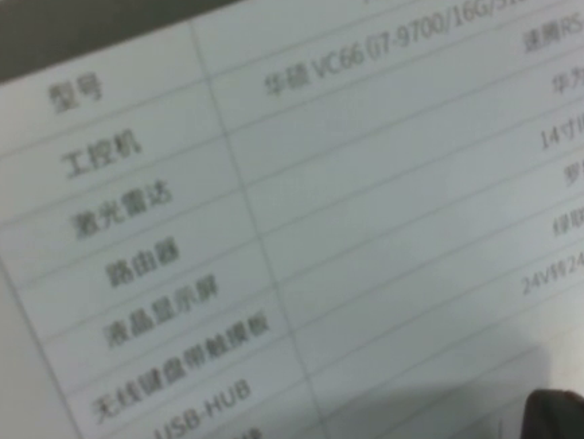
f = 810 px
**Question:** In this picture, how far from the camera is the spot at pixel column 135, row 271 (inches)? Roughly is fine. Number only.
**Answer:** 4

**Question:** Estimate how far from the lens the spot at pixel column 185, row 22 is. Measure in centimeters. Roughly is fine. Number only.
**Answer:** 9

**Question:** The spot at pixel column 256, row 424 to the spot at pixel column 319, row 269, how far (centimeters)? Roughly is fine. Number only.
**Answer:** 2

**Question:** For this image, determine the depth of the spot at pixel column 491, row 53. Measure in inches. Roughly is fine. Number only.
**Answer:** 4

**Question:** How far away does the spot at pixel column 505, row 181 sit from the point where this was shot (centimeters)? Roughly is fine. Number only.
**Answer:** 11

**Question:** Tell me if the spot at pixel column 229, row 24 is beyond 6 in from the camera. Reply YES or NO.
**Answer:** NO

